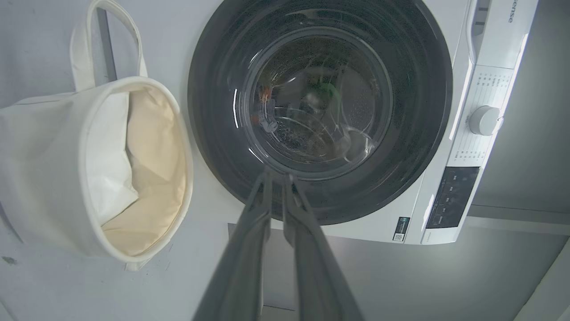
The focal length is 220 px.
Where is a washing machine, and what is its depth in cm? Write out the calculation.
Pixel: (349, 92)
Opposite edges: (190, 122), (502, 122)
Span in the image = 502 − 190 = 312 px
Real span ≈ 59.1 cm
Distance = focal length × real span / span in the image = 220 × 59.1 / 312 = 41.7 cm
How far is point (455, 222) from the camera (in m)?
0.49
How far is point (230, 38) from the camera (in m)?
0.40
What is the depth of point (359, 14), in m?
0.36
